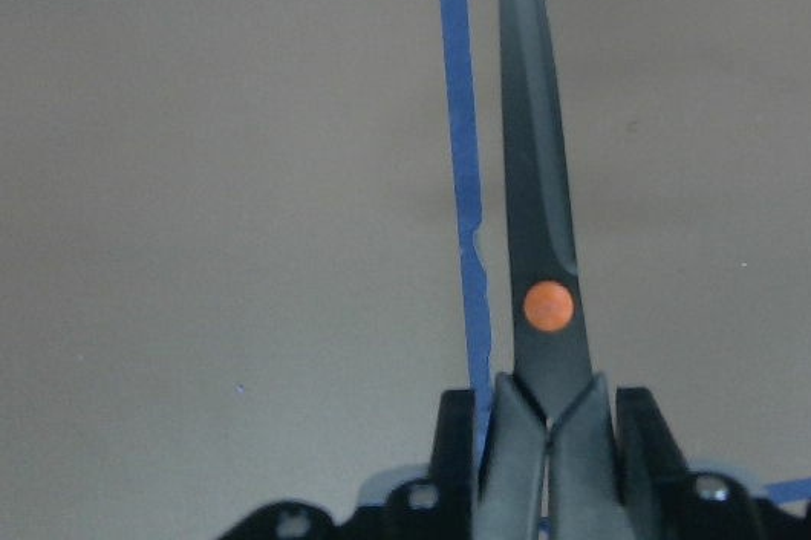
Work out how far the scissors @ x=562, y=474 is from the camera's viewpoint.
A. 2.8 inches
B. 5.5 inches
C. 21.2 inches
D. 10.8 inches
B
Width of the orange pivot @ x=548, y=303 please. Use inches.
0.4 inches
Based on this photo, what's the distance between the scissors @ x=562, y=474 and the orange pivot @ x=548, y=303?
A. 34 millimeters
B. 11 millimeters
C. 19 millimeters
A
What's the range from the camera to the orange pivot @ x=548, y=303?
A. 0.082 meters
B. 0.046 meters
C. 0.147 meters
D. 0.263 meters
C
